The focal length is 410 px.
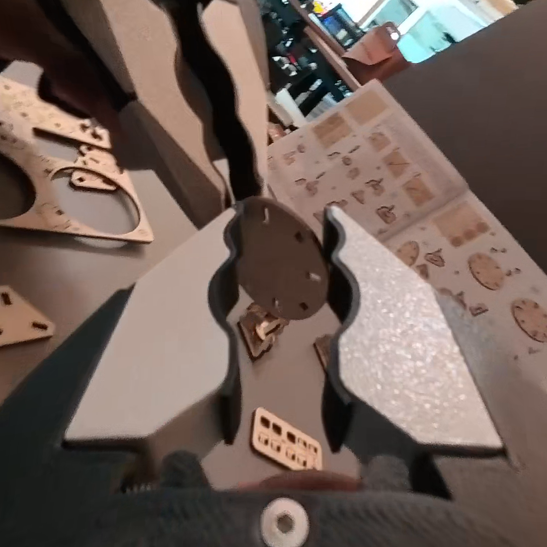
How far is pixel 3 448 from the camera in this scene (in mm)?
65

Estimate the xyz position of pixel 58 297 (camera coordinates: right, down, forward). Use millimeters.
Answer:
(-101, 10, 195)

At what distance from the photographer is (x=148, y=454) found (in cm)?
6.6

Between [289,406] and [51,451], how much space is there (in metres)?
0.215

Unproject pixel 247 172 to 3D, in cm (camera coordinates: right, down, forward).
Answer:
(-1.0, -4.2, 16.2)

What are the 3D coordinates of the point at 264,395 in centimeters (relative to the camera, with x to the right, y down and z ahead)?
(-0.5, 7.3, 25.6)

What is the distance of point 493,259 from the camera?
356 millimetres

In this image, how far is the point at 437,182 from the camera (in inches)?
15.32

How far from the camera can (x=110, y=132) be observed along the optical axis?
175 millimetres

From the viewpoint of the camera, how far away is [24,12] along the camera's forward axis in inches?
6.67

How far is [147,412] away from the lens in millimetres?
70

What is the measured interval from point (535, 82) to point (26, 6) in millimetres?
473

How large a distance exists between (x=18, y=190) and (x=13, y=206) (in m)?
0.012

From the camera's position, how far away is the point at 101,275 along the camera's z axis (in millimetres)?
220

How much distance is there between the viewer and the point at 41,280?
0.637 feet
